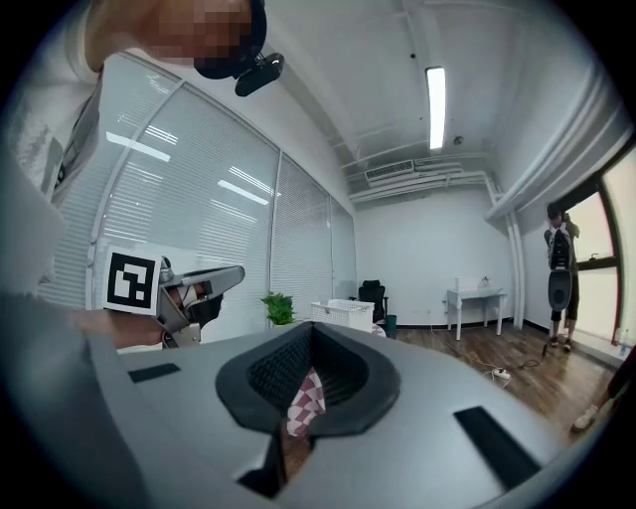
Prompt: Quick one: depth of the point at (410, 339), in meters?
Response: 2.114 m, roughly.

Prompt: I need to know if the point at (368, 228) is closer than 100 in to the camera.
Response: no

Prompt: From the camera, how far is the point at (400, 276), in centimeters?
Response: Its depth is about 279.3 cm.

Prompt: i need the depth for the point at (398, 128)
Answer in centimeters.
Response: Around 192.8 cm.

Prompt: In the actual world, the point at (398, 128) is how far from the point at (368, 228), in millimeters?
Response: I'd say 2043 mm.

